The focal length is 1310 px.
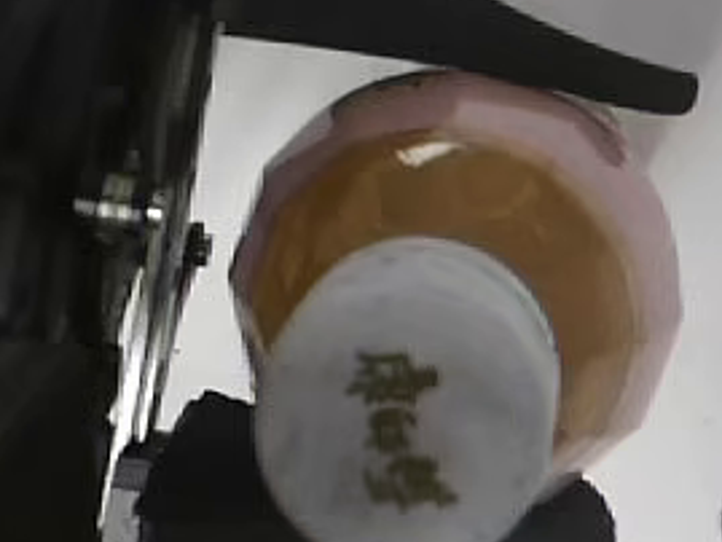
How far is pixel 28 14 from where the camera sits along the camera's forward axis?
0.557ft

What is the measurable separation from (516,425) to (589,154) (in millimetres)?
56

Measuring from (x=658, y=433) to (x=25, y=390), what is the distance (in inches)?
10.63

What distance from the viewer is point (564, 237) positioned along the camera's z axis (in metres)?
0.16

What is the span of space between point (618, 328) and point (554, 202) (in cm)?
1.8

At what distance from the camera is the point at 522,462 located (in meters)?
0.12

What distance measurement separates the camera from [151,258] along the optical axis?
0.20m

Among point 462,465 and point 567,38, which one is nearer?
point 462,465

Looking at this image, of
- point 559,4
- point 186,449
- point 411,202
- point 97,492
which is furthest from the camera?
point 559,4

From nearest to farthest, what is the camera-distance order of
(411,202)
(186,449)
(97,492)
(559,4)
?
1. (97,492)
2. (411,202)
3. (186,449)
4. (559,4)

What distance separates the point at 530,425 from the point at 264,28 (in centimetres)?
7.3

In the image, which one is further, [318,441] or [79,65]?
[79,65]

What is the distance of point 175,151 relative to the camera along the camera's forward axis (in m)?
0.19

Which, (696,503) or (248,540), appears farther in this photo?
(696,503)

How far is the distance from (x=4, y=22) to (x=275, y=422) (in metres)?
0.07

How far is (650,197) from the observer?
0.18 metres

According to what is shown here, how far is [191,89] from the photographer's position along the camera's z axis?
0.20 meters

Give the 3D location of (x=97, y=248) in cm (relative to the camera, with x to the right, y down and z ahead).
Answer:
(-3.5, -0.3, 17.7)

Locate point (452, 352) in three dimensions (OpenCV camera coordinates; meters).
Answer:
(0.009, 0.008, 0.124)

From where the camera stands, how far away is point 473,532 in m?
0.13

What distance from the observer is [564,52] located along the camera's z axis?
177mm

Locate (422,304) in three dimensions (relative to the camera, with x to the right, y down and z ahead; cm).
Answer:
(0.6, 0.3, 12.6)

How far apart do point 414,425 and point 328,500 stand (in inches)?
0.42
